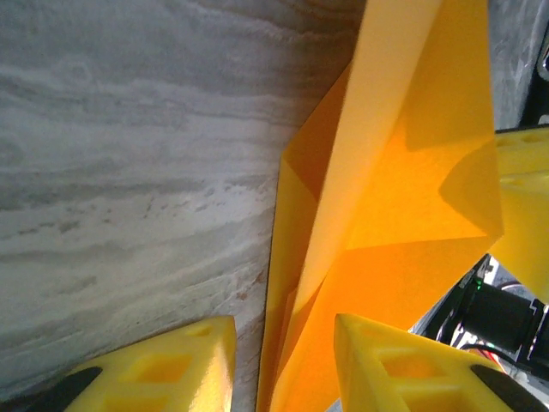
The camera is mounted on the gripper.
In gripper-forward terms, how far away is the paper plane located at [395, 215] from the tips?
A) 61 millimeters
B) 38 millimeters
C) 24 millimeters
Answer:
B
